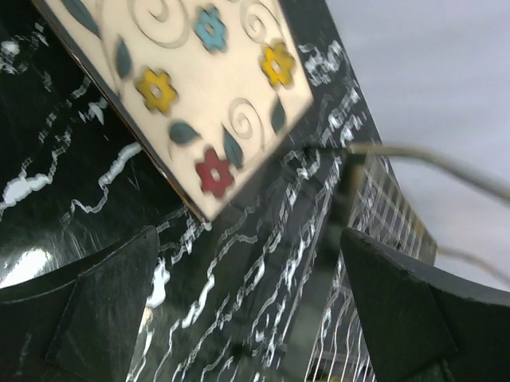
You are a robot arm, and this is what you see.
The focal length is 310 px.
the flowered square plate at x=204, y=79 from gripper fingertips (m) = 0.164
